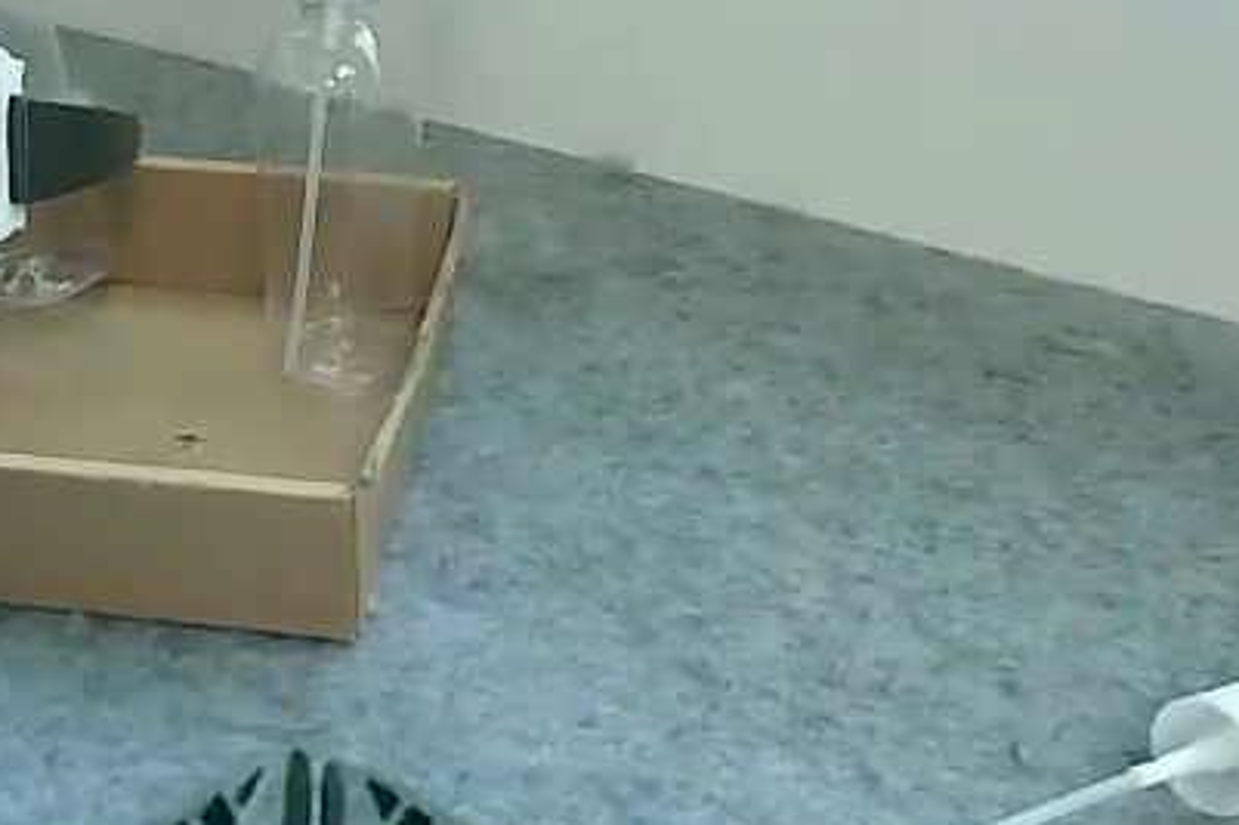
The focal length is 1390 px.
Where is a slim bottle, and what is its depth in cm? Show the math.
Pixel: (335, 134)
Endpoints: (261, 84), (387, 84)
Apparent size = 387 - 261 = 126 px
Real size: about 3.1 cm
Depth = focal length * real size / apparent size = 1390 * 3.1 / 126 = 34.2 cm
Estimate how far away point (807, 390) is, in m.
0.381
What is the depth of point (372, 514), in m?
0.295
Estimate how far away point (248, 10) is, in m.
0.557
